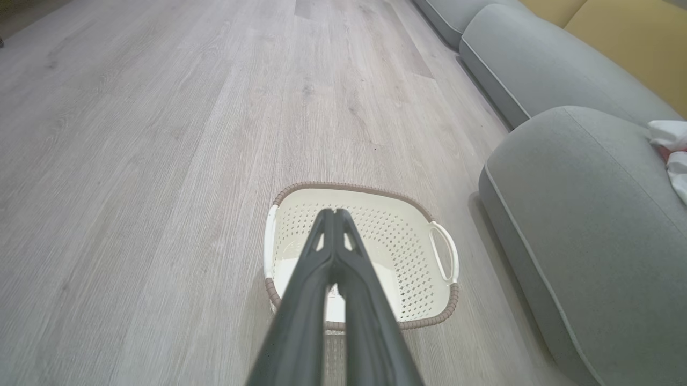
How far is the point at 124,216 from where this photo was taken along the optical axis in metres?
0.493

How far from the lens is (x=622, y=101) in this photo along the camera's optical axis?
2.659 ft

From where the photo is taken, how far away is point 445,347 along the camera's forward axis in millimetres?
503

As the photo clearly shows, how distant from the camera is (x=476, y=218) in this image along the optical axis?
0.768m

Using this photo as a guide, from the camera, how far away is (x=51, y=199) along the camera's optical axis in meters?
0.471

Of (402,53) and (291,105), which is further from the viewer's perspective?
(402,53)

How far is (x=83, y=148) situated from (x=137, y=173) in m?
0.140

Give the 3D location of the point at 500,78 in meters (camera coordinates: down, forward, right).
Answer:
(-0.532, 1.279, 0.799)

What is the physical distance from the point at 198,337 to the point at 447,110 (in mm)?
1194

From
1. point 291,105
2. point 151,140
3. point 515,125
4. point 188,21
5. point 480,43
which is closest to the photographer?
point 151,140

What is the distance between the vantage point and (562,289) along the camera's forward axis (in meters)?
0.489

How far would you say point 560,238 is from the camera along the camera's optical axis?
508 mm

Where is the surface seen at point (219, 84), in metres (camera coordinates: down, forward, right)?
(-0.316, 0.823, -0.382)

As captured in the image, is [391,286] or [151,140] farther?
[151,140]

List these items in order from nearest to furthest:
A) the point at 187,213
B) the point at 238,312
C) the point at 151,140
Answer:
the point at 238,312 < the point at 187,213 < the point at 151,140

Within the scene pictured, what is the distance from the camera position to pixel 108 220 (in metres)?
0.480

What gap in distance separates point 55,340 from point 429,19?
2.579 m

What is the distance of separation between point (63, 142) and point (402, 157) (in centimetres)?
86.8

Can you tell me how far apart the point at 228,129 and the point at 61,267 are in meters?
0.445

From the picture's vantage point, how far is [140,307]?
0.411 m

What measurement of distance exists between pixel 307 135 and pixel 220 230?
0.381m

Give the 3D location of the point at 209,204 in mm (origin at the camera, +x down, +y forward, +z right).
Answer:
(43, 558, -281)

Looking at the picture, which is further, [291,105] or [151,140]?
[291,105]
